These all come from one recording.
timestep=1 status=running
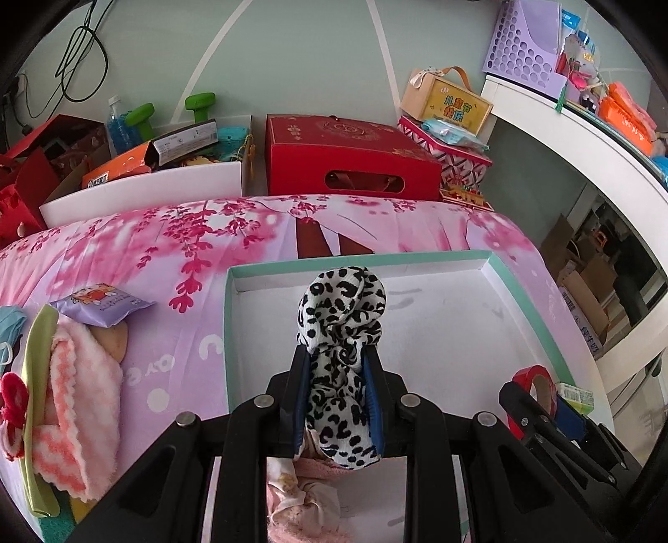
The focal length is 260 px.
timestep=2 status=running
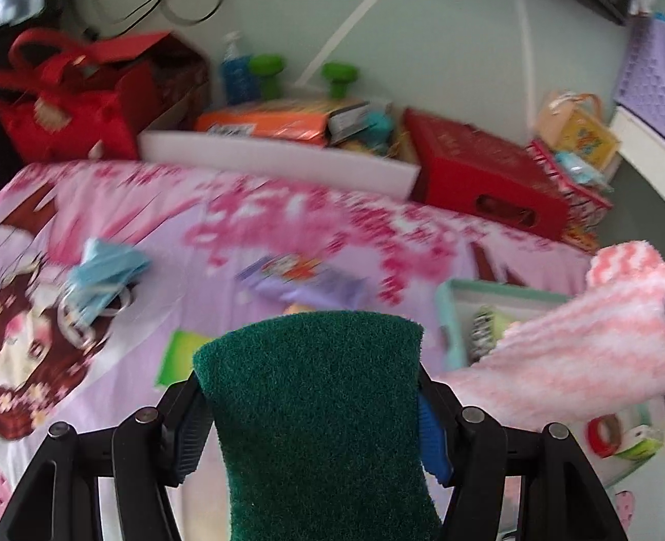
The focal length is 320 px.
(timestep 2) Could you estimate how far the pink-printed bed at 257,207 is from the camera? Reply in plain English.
The camera is 34.9 cm from the pink-printed bed at 257,207.
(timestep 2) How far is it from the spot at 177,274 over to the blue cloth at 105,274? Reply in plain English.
Approximately 7.0 cm.
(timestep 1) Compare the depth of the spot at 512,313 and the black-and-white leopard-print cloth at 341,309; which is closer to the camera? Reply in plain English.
The black-and-white leopard-print cloth at 341,309, I think.
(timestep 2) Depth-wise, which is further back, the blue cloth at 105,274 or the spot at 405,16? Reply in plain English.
I'd go with the spot at 405,16.
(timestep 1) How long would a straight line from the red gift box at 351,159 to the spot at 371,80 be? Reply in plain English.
Best guess: 32.2 cm.
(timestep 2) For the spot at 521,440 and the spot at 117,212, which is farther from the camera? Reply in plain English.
The spot at 117,212 is further away.
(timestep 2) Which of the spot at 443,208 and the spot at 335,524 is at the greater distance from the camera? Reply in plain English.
I think the spot at 443,208.
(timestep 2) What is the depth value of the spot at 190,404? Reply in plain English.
The spot at 190,404 sits about 8.0 cm away.
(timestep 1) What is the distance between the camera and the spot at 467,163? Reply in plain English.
Roughly 50.2 cm from the viewpoint.
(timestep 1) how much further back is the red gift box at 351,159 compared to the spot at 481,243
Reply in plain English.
Just about 6.9 cm.
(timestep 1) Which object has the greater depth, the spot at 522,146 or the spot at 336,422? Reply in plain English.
That's the spot at 522,146.
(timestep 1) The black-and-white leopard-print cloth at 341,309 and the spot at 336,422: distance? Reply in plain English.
Close to 4.9 cm.
